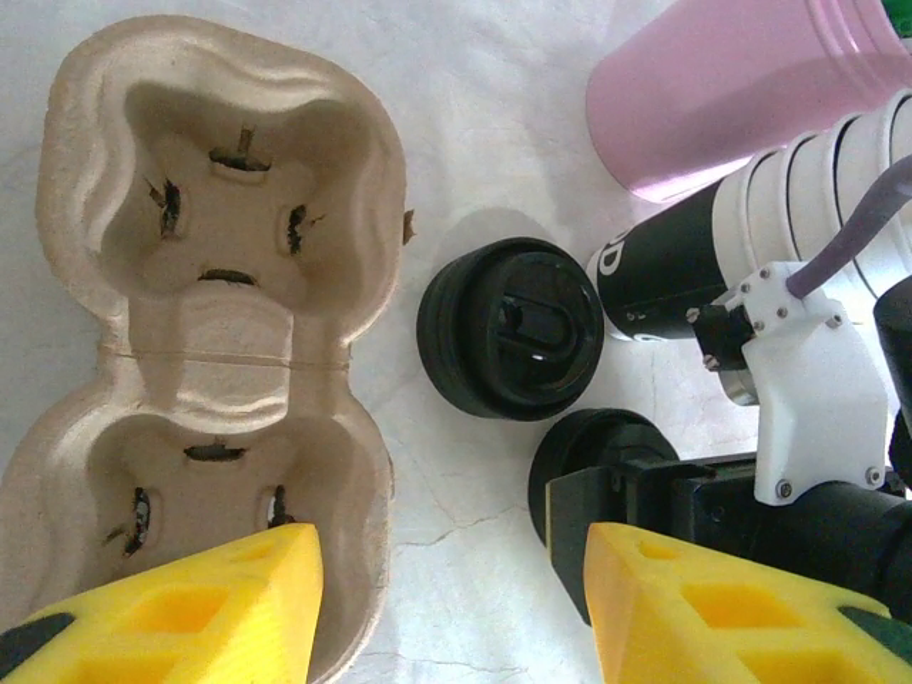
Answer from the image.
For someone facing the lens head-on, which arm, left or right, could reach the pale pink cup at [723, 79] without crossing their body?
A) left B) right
A
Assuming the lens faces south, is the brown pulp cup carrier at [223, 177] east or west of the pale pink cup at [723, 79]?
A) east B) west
A
